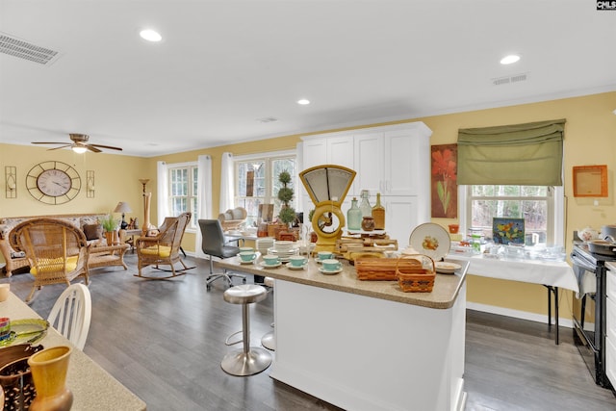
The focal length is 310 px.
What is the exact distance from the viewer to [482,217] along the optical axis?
3844 millimetres

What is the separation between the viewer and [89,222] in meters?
6.85

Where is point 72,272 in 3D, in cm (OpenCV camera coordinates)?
(-332, 95, 434)

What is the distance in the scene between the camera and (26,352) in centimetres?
83

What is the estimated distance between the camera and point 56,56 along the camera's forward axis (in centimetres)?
244

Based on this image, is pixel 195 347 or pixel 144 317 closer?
pixel 195 347

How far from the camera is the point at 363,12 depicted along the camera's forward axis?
189 centimetres

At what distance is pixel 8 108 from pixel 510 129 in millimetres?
6009

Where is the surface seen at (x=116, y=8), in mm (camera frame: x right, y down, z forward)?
(-1140, -1178, 1834)

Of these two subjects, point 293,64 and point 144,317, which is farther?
point 144,317

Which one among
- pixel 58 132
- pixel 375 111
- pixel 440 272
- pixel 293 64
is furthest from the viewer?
pixel 58 132

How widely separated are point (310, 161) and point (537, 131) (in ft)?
8.93

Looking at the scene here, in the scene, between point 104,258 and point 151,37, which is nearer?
point 151,37

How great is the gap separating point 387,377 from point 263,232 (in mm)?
1832

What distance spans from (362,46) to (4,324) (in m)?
2.53

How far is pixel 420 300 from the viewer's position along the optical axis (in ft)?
4.45

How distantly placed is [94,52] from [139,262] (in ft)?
12.3

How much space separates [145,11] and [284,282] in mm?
1938

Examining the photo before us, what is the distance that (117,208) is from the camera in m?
7.22

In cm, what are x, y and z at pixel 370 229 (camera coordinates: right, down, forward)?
(40, 15, 197)

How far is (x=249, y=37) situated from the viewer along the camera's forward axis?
2186 millimetres

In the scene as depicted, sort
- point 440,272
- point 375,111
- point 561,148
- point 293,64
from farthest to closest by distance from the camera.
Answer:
point 375,111 → point 561,148 → point 293,64 → point 440,272

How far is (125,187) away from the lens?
7801 mm
